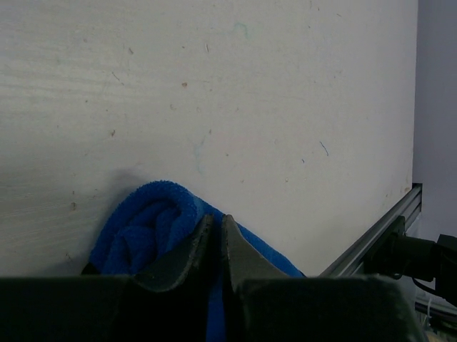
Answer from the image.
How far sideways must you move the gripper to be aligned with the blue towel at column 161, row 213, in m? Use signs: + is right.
-0.025
